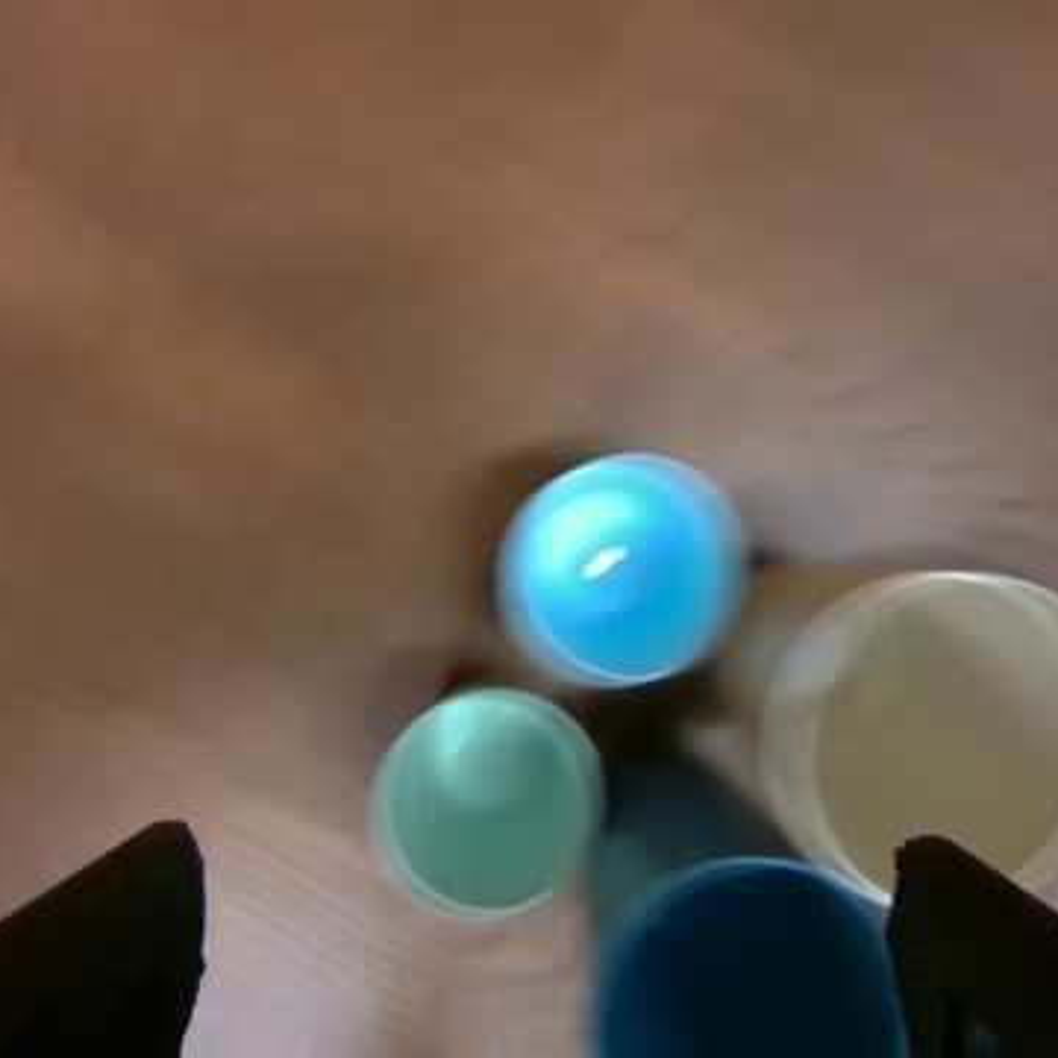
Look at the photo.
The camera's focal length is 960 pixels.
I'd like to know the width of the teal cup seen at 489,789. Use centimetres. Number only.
7.8
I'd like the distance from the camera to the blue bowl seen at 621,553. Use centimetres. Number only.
35.0
